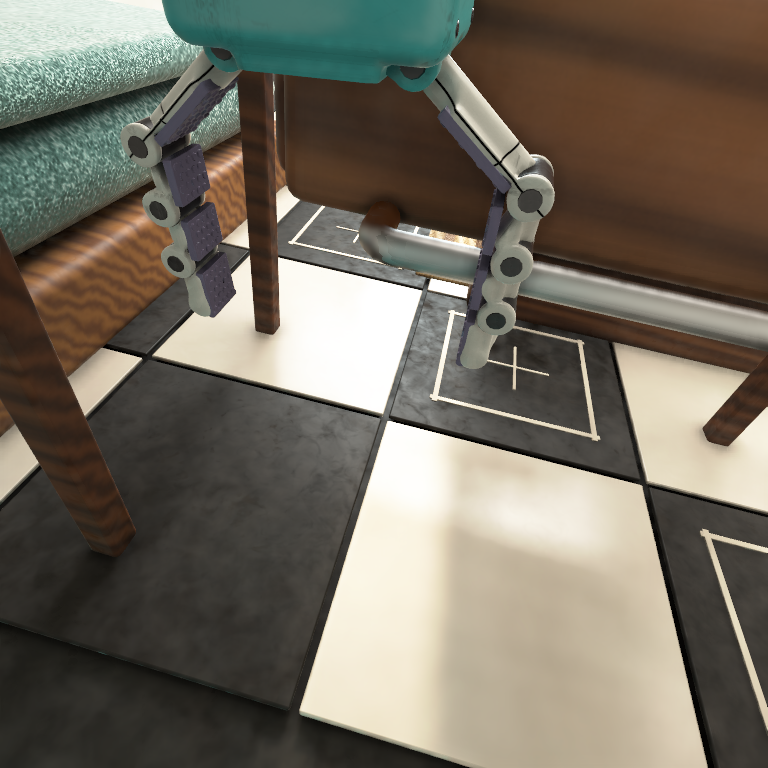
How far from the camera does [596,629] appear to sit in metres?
0.72

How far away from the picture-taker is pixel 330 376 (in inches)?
42.09

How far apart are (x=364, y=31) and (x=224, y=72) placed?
0.06 m

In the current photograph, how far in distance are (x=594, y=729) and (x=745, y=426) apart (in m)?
0.74

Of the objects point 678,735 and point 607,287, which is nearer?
point 607,287

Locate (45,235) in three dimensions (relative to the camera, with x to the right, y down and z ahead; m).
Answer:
(-0.659, -0.289, 0.907)

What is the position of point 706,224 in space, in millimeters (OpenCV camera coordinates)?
(139, -69, 201)

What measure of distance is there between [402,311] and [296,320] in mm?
296

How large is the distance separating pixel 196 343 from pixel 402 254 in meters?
1.00

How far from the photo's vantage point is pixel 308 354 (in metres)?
1.12

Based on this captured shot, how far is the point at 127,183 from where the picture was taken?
1.05m

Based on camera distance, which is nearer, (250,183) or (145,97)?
(250,183)

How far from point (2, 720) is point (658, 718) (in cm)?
85.0

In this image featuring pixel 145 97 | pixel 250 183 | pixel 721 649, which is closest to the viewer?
pixel 721 649

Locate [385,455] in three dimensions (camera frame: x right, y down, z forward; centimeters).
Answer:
(0.3, 14.1, 92.2)

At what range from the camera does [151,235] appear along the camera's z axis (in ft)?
3.65

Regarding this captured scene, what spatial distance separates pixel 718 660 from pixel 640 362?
75.7 cm

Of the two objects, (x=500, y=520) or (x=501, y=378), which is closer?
(x=500, y=520)

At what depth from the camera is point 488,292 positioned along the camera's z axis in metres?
0.18

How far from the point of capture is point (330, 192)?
0.23 m

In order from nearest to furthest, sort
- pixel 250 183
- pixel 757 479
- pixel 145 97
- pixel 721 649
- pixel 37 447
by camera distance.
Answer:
pixel 37 447 < pixel 721 649 < pixel 250 183 < pixel 757 479 < pixel 145 97

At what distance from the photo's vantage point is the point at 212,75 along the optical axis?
15.7 cm

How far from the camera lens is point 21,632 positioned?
2.093ft
